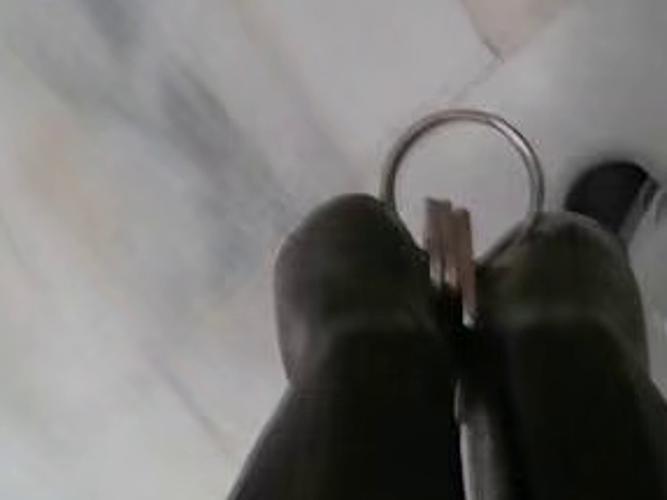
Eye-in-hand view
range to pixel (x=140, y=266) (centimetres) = 66
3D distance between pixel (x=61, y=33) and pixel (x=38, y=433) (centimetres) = 29
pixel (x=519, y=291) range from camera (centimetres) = 8
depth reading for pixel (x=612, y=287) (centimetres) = 8
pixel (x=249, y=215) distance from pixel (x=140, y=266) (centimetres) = 9
